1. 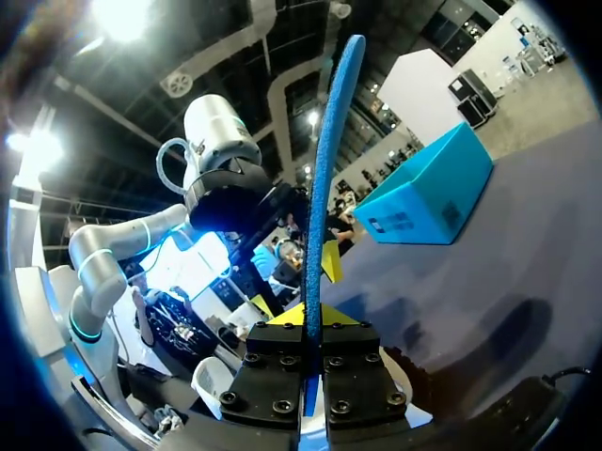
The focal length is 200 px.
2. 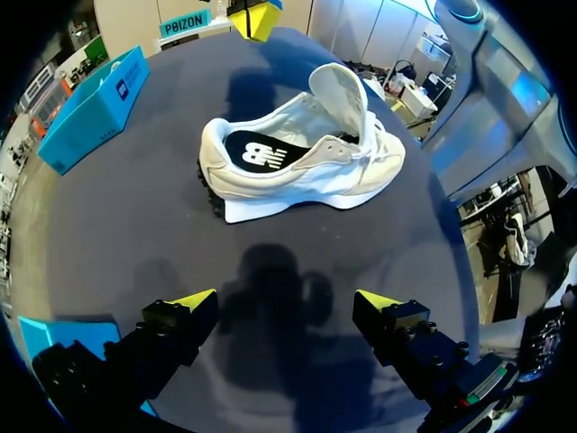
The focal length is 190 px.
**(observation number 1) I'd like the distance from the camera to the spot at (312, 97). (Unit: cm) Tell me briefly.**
It's 605 centimeters away.

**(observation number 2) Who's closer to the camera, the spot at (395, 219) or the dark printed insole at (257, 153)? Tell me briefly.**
The dark printed insole at (257, 153) is in front.

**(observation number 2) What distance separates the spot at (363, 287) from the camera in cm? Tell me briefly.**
Somewhere near 22 centimeters.

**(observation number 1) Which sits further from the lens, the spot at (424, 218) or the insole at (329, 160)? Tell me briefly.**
It would be the spot at (424, 218).

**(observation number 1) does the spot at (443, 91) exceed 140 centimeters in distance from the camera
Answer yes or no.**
yes

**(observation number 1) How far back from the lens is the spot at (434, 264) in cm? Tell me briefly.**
I'd say 31 centimeters.

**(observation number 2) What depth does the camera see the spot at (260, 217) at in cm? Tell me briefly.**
It's about 24 centimeters away.

